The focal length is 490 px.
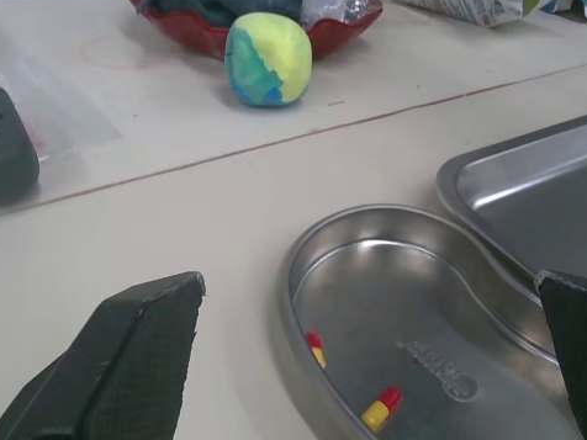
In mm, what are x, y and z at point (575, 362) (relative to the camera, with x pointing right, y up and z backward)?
(50, -26, -82)

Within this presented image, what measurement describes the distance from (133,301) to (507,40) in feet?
1.909

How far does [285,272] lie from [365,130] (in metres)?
0.183

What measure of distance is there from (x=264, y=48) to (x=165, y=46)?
167mm

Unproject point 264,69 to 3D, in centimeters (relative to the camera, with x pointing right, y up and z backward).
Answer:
(-2.0, 10.7, -35.7)

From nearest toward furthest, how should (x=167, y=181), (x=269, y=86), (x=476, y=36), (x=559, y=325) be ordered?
(x=559, y=325) → (x=167, y=181) → (x=269, y=86) → (x=476, y=36)

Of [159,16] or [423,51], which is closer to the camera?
[159,16]

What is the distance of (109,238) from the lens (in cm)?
26.0

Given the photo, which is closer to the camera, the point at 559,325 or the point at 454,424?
the point at 559,325

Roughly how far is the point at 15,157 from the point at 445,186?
23.2 centimetres

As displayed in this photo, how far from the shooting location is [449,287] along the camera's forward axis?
0.240m

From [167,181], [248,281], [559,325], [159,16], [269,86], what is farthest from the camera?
[159,16]

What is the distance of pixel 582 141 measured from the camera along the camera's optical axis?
1.143 ft

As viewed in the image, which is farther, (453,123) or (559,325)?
(453,123)

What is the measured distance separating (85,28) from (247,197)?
12.94 inches

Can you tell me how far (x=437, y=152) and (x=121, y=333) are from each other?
30.8cm

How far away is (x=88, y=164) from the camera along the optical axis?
315 mm

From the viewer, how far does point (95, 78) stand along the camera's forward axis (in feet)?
1.365

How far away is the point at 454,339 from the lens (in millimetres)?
217

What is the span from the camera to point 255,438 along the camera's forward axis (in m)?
0.174

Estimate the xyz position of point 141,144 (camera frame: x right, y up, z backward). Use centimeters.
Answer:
(-10.1, 5.0, -33.6)

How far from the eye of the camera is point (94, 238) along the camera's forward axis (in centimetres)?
26.0

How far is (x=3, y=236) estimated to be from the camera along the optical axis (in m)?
0.260
